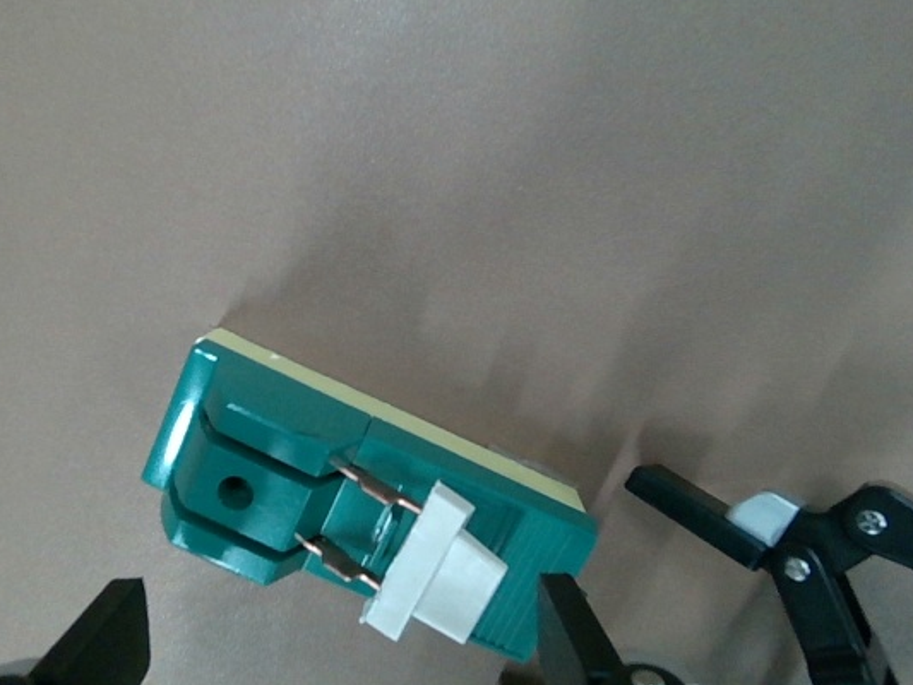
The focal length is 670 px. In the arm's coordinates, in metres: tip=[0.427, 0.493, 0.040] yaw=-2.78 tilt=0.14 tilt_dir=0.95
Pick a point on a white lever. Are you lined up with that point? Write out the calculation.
White lever: pixel (435, 576)
Going straight down, the gripper lands at: (345, 583)
Offset right in the picture ≈ 0.023 m
Offset up in the picture ≈ 0.005 m
Picture right, in the arm's axes = (cos(yaw), sin(yaw)) = (cos(-2.78), sin(-2.78)) = (-0.935, -0.354)
Picture up, in the arm's axes = (-sin(yaw), cos(yaw)) = (0.354, -0.935)
Move = offset right × picture right + offset up × picture up = 0.023 × (-0.935, -0.354) + 0.005 × (0.354, -0.935) = (-0.020, -0.013) m
Goal = tip + move = (0.427, 0.493) + (-0.020, -0.013) = (0.407, 0.480) m
Length of the move = √((-0.020)² + (-0.013)²) = 0.024 m
Lined up (within 0.02 m)? 0.024 ≥ 0.02, so no
